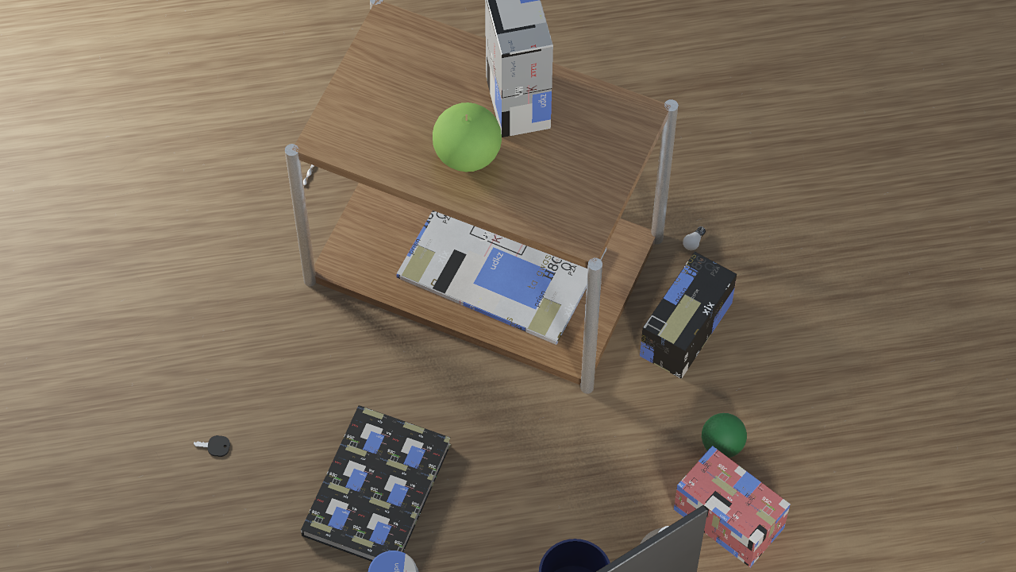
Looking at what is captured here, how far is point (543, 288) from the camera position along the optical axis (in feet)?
10.43

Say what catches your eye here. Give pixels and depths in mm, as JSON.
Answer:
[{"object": "box", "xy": [733, 505], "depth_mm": 2981}, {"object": "book", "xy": [375, 485], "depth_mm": 3053}]

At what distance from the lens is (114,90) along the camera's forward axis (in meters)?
3.36

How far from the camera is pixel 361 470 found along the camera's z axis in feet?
10.05

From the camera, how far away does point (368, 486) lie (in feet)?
10.02

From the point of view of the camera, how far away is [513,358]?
124.41 inches

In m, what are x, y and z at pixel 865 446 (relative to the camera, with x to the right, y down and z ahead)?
(0.450, 0.202, 3.102)

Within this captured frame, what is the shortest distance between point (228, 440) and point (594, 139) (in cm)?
60.6

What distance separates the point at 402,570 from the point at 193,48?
34.66 inches

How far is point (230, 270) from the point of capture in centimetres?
322.4

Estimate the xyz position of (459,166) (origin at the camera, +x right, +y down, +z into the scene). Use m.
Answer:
(-0.057, -0.140, 2.883)

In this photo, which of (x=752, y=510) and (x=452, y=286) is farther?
(x=452, y=286)

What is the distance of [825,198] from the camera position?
129.07 inches

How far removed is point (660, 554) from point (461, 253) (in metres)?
0.72

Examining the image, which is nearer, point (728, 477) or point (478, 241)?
point (728, 477)

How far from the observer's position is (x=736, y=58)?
11.111 feet

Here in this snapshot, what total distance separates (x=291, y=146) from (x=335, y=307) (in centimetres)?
32.5
